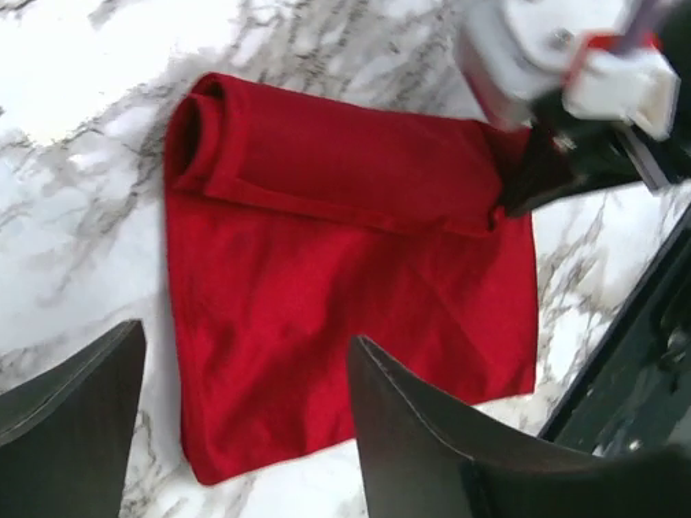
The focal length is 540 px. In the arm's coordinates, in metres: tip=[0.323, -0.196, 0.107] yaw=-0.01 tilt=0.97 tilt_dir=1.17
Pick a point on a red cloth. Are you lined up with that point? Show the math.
Red cloth: at (328, 222)
Going straight down, the gripper lands at: (151, 323)
Error right in the image: about 0.085 m
Error up in the image: about 0.046 m
Image right, in the arm's axes = (cos(yaw), sin(yaw)) = (cos(-0.01), sin(-0.01)) = (1.000, -0.010)
Image up, in the arm's axes = (-sin(yaw), cos(yaw)) = (0.010, 1.000)
Move = error right * image right + error up * image up = 0.085 * (1.000, -0.010) + 0.046 * (0.010, 1.000) = (0.085, 0.045) m
Target = tip + move = (0.323, -0.196) + (0.085, 0.045) = (0.408, -0.151) m
Distance to move = sqrt(0.085^2 + 0.045^2) = 0.096 m
Lined up (within 0.02 m)? 0.096 >= 0.02, so no
